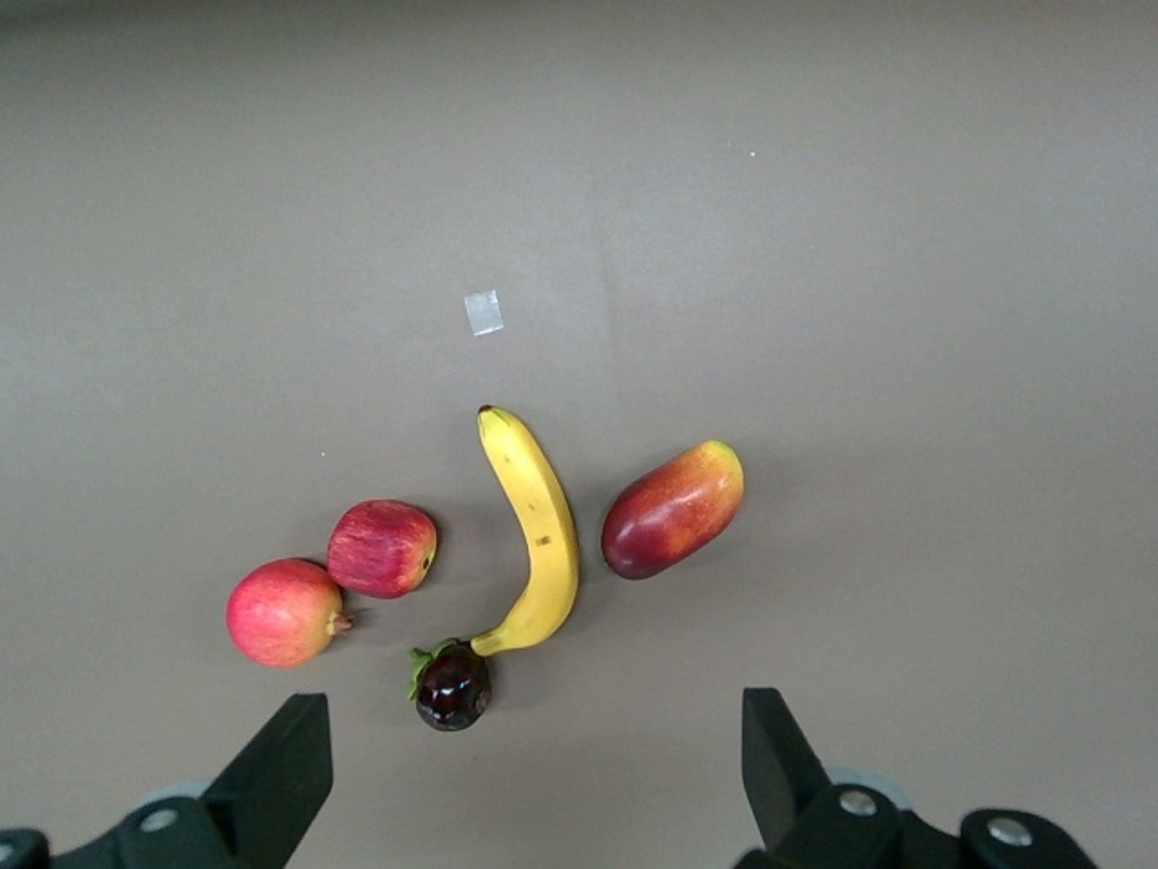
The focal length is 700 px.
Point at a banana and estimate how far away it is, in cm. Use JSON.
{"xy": [520, 466], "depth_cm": 50.5}
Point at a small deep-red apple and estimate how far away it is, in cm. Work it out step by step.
Location: (384, 544)
Endpoints: (333, 534), (431, 562)
Size in the image = √((431 − 333)² + (562 − 534)²) = 102 px
Physical size ≈ 7.1 cm
Distance = focal length × physical size ÷ size in the image = 700 × 7.1 ÷ 102 = 48.7 cm
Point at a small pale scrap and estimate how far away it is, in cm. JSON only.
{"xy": [484, 312], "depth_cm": 53.0}
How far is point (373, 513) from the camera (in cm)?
50.7
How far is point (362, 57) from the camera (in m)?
0.508
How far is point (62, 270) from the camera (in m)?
0.528
